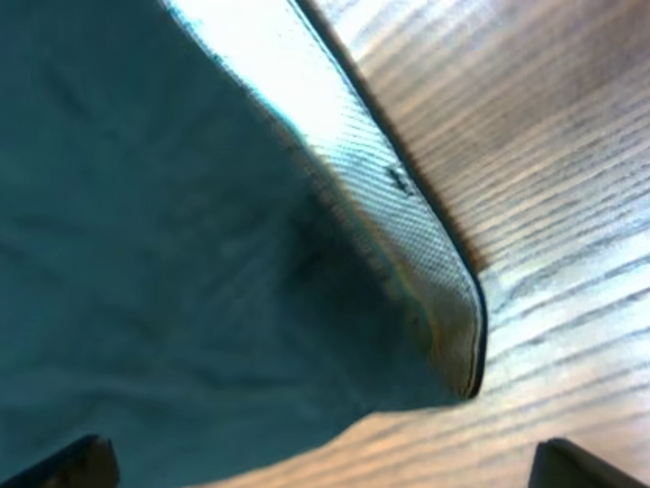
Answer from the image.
Relative to the jaws, the side-to-side position of the dark fabric near x=100, y=278 is 9.2 centimeters left.
Depth-wise, along the approach, the dark fabric near x=100, y=278 lies in front of the fingers by 11.6 centimeters.
